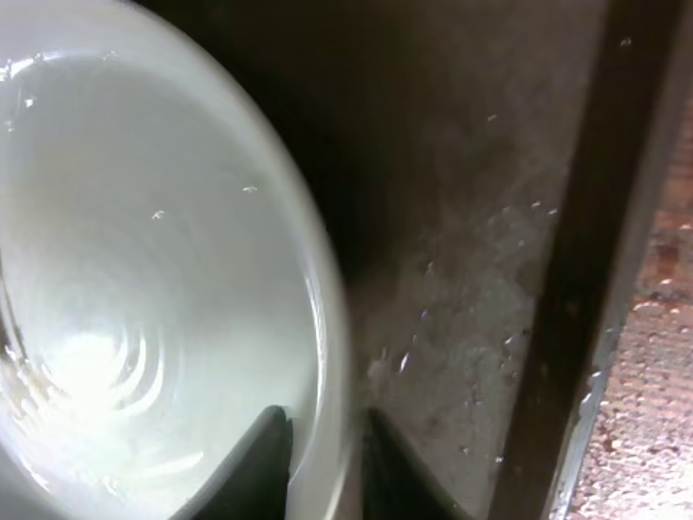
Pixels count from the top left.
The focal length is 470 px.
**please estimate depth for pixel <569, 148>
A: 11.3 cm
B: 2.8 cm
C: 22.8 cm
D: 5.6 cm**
A

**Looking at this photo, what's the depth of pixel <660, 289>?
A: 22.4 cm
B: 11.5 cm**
B

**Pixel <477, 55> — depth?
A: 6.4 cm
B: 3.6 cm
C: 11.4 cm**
C

